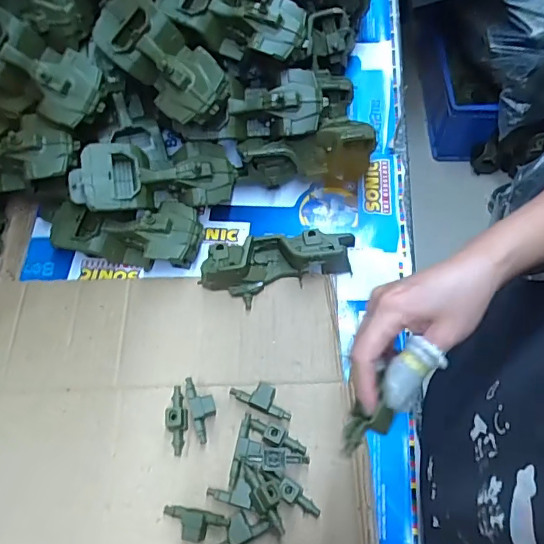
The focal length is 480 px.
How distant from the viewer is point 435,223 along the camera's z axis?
4.948 feet

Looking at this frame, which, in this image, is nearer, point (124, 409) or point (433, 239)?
point (124, 409)

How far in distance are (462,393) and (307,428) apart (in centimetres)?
20.5

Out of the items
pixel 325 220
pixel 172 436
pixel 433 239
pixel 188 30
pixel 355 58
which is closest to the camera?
pixel 172 436

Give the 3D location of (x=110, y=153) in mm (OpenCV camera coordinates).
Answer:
(-183, -135, 549)

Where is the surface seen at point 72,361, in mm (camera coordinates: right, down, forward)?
(-225, 101, 550)

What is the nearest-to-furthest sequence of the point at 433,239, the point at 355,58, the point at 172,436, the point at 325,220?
the point at 172,436, the point at 325,220, the point at 355,58, the point at 433,239

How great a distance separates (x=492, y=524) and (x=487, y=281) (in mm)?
144

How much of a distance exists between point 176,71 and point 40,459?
0.433 meters

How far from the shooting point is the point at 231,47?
574 millimetres

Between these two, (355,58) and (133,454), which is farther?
(355,58)

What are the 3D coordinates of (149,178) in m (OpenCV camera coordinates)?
(-0.142, -0.108, 0.558)

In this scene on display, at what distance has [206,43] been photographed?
569 mm

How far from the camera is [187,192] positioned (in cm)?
58.9

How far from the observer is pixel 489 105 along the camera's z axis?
50.24 inches

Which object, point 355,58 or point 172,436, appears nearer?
point 172,436

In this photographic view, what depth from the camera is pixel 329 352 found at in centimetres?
54.0

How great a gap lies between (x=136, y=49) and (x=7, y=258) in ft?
0.997

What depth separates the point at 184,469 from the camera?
500mm

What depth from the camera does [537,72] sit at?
1.147m

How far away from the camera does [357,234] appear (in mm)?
602

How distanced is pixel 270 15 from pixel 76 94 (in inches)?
9.17

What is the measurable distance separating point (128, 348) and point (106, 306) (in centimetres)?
6.2
